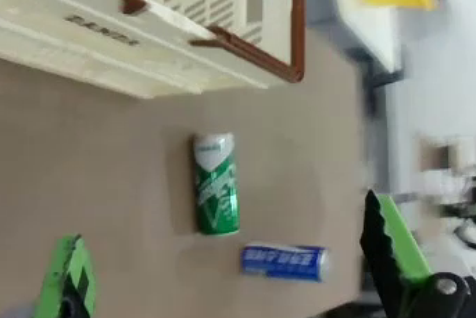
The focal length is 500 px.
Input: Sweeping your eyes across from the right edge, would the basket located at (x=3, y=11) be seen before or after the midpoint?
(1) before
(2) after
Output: 2
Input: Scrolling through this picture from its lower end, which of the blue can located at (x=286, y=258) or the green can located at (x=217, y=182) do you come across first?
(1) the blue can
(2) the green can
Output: 1
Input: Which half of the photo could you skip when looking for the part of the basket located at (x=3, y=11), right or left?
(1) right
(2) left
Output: 1
